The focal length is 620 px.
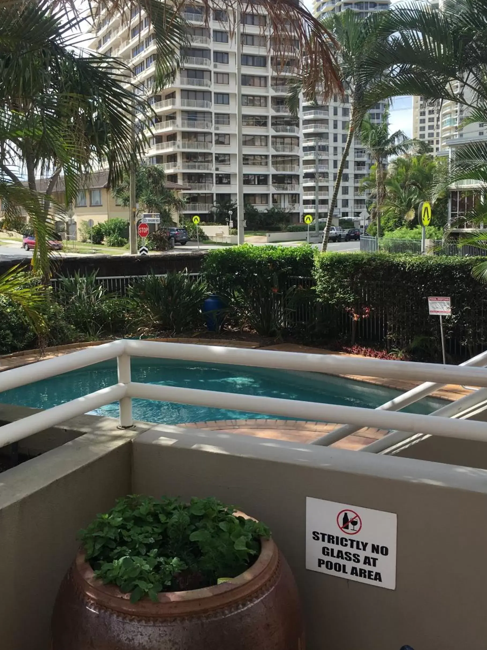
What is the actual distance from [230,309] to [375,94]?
206 inches

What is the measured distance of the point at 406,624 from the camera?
2.25 metres

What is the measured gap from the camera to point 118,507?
223 centimetres

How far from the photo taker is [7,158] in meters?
4.85

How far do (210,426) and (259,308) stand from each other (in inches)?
215

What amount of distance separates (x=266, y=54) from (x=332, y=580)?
297cm

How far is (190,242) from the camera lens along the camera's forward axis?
161 ft

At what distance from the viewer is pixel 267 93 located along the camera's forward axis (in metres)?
66.5

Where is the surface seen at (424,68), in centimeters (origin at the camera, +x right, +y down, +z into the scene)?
(246, -350, 830)

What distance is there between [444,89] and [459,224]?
3.75 meters

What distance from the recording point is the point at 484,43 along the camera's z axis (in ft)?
26.1

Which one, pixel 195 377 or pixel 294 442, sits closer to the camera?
pixel 294 442

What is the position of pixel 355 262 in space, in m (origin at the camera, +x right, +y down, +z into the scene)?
(1.97, -1.12, 10.91)

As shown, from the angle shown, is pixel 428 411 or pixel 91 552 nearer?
pixel 91 552

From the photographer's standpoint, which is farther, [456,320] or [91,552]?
[456,320]

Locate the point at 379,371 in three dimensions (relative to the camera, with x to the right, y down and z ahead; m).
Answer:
(0.48, 0.16, 2.19)

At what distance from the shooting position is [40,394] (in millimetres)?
9708

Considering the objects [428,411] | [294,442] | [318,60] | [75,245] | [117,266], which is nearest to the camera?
[294,442]

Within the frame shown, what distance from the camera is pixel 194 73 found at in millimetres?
63141

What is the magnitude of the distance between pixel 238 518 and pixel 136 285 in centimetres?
1104

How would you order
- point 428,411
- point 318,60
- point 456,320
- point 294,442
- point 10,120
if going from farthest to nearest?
point 456,320
point 428,411
point 10,120
point 318,60
point 294,442

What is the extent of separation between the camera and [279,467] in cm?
239

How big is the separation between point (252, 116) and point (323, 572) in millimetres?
69128
